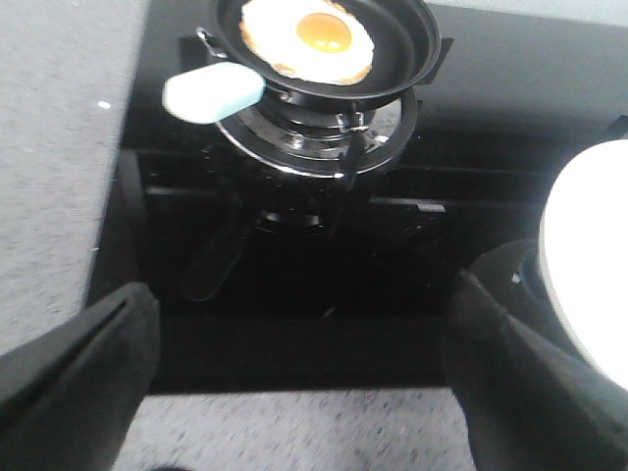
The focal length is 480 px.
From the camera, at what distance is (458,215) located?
371 mm

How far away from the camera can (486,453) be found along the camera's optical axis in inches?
3.48

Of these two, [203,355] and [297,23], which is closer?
[203,355]

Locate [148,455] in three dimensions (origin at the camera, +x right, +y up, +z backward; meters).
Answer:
(-0.085, -0.123, -0.247)

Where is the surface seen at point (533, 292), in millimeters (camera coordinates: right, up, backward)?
(153, -55, -339)

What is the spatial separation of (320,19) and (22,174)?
0.766 feet

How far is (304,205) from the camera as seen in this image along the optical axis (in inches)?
13.80

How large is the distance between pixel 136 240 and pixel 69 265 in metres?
0.041

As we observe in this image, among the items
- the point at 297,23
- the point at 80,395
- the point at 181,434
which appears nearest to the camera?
the point at 80,395

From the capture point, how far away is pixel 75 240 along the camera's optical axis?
1.006 feet

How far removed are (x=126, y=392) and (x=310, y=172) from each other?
0.912ft

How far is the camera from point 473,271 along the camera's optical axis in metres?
0.344

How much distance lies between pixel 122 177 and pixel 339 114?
157mm

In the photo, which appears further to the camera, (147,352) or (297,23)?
(297,23)

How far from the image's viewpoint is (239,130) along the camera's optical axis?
0.368 meters

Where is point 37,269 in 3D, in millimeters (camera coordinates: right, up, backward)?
(-167, -33, -292)

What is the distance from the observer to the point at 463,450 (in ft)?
0.908

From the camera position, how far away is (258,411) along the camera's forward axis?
0.269m

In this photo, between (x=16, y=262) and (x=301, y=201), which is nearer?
(x=16, y=262)

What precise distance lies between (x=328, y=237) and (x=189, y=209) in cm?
9.8

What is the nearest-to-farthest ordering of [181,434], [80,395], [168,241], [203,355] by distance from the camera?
[80,395]
[181,434]
[203,355]
[168,241]

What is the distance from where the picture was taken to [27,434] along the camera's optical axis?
6.4 cm
